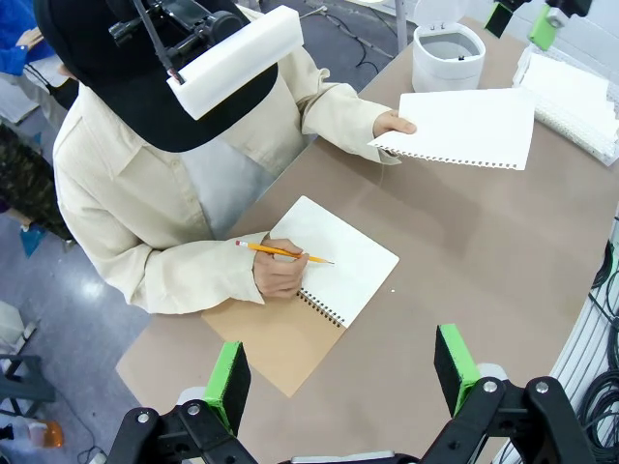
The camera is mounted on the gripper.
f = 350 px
How much more remote from the camera is pixel column 36, row 431 than pixel column 309, row 379? Answer in a sentence.
Relative to pixel column 309, row 379, pixel column 36, row 431 is further back by 644 millimetres.

What's the extra depth of pixel column 20, row 324 beyond pixel column 386, row 393? Answer in a sentence.
With pixel column 386, row 393 set to zero depth, pixel column 20, row 324 sits at 1074 millimetres.

Estimate how far from the lens pixel column 273, row 172 is. Answer in a sentence.
The distance between the camera and pixel column 273, row 172 comes out to 681 millimetres.

How far is pixel column 62, row 188 from me, looking through this camera? Tell me briefly.
Pixel column 62, row 188 sits 447 millimetres from the camera.

Is pixel column 39, row 140 in excess of 1000 millimetres from the lens?
Yep.

Estimate the distance that separates pixel column 309, row 379 and pixel column 62, row 188. Answer in a sentence.
The distance of pixel column 309, row 379 from pixel column 62, row 188 is about 487 millimetres.

How far off is pixel column 386, row 393 from pixel column 36, row 431? Answer in a sentence.
Between pixel column 36, row 431 and pixel column 386, row 393, the distance is 1775 millimetres.

